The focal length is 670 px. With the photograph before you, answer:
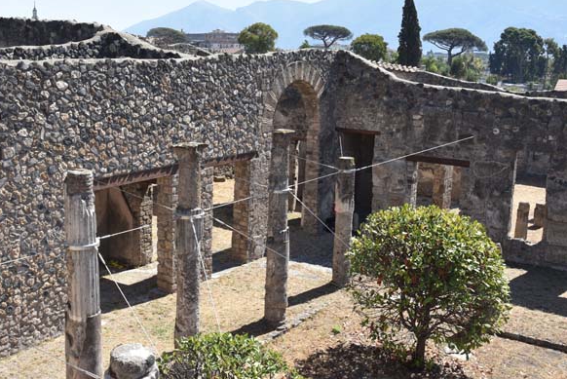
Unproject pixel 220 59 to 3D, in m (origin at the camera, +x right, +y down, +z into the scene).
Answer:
(-1.25, -2.58, 13.25)

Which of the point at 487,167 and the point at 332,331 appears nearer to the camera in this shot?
the point at 332,331

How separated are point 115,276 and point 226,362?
8.28 meters

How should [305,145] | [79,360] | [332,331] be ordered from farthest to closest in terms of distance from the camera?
[305,145] → [332,331] → [79,360]

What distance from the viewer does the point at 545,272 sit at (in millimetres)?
15122

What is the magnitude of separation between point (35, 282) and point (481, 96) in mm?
10408

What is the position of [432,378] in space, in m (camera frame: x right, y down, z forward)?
(1.99, 2.56, 9.47)

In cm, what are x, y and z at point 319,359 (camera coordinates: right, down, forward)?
(50, 245, 994)

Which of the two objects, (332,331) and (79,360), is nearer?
(79,360)

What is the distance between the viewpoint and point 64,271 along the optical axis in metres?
10.6

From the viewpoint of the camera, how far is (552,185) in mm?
15060

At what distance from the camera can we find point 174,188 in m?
12.6

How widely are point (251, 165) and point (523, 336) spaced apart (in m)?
6.40

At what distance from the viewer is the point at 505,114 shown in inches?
601

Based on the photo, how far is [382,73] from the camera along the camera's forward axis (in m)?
16.6

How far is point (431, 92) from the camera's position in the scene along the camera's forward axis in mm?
15992

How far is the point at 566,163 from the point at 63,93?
34.7 feet

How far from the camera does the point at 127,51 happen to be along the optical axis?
45.0 feet

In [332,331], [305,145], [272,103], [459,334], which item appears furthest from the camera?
[305,145]

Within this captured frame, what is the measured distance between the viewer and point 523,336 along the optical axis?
11308mm

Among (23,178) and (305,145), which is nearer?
(23,178)

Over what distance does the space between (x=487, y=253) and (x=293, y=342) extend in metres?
3.29

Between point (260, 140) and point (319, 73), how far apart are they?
2.77 meters
